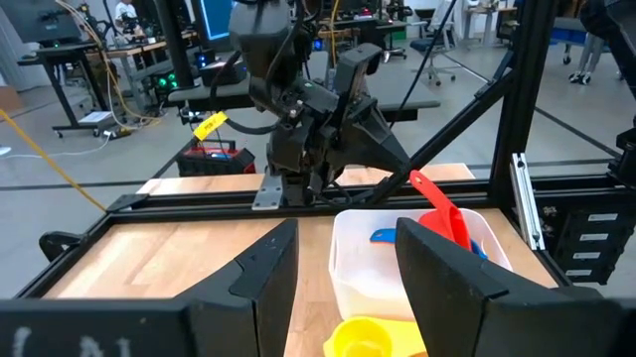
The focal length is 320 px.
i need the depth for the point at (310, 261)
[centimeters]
48.8
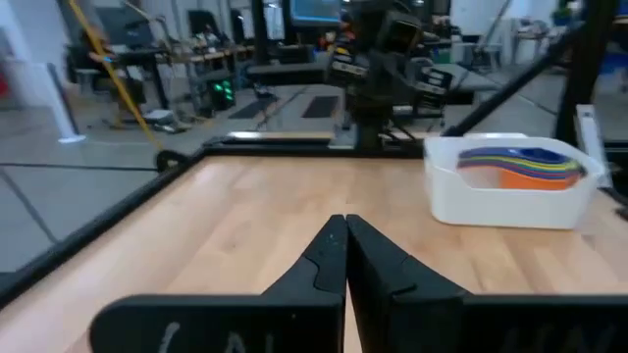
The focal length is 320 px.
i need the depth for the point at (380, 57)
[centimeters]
44.9
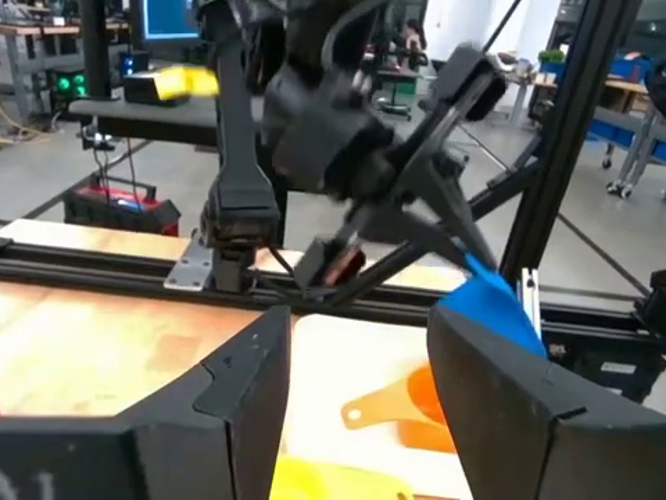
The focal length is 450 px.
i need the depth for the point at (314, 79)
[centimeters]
29.8
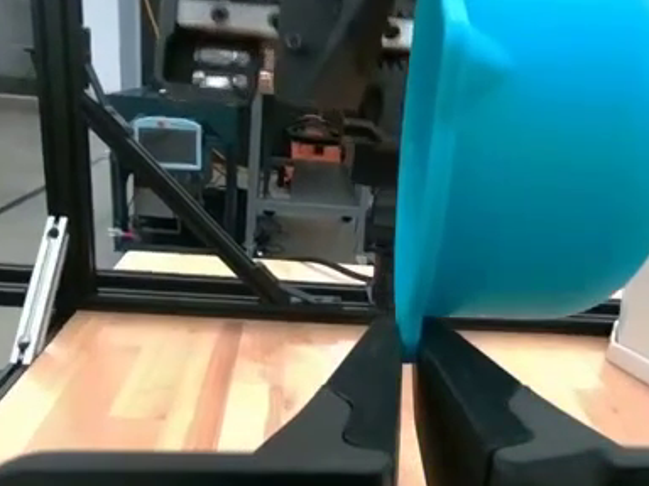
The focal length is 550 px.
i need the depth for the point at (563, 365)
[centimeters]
55.9
